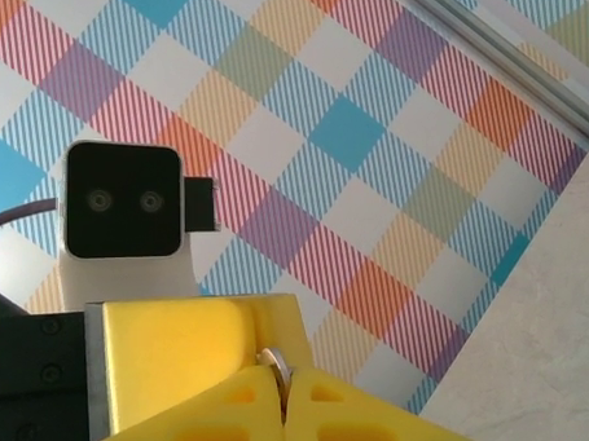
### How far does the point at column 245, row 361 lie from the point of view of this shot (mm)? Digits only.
99

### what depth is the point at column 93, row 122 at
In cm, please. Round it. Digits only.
71

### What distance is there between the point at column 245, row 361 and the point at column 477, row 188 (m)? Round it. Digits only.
0.75

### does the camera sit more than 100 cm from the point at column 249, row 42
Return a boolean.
False

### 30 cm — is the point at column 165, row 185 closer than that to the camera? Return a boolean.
True

